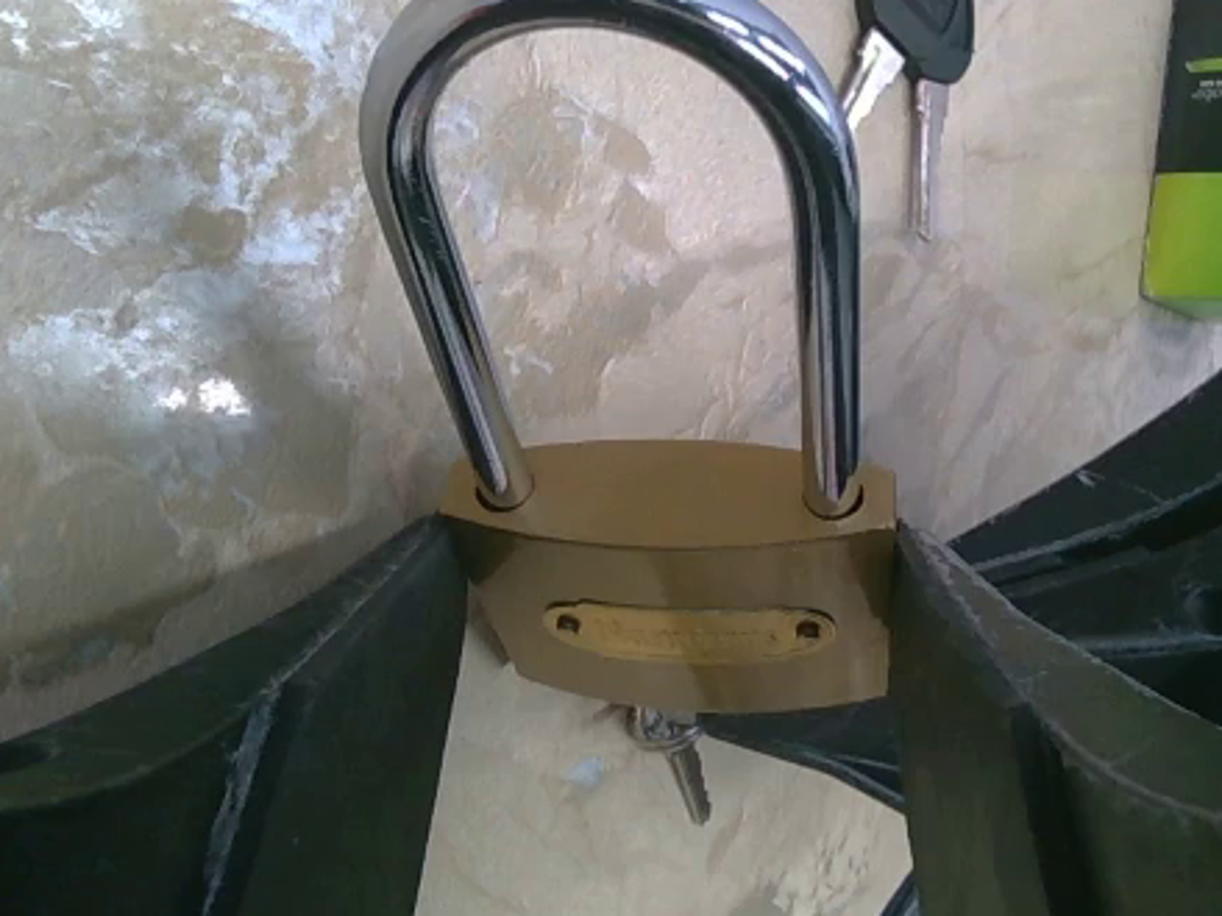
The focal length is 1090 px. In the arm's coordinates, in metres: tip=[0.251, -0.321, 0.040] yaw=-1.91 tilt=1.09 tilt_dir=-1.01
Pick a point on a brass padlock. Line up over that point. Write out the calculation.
Brass padlock: at (649, 572)
Going straight down, the gripper lands at: (673, 549)
Error right in the image ≈ -0.016 m
Error up in the image ≈ 0.002 m
Image right, in the arm's axes = (cos(yaw), sin(yaw)) = (cos(-1.91), sin(-1.91)) = (-0.333, -0.943)
Image up, in the arm's axes = (-sin(yaw), cos(yaw)) = (0.943, -0.333)
Move = error right × image right + error up × image up = -0.016 × (-0.333, -0.943) + 0.002 × (0.943, -0.333) = (0.007, 0.014) m
Goal = tip + move = (0.251, -0.321) + (0.007, 0.014) = (0.258, -0.307) m
Length of the move = √(0.007² + 0.014²) = 0.016 m
Already lined up (within 0.02 m)? 0.016 < 0.02, so yes
